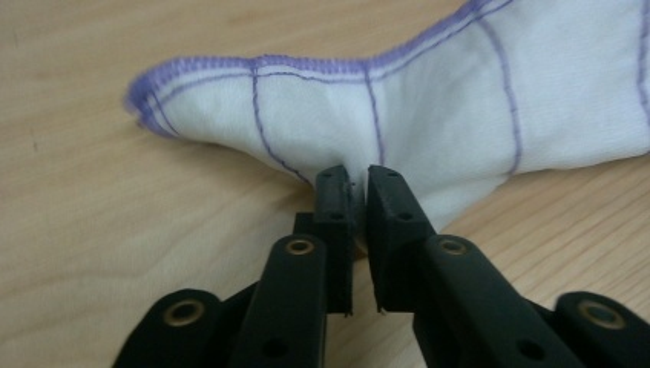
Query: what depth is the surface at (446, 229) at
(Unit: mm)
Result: It's roughly 109mm from the lens.
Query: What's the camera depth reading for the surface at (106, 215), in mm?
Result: About 123mm from the camera.
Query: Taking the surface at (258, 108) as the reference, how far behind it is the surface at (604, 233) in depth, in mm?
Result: Around 25mm deeper.
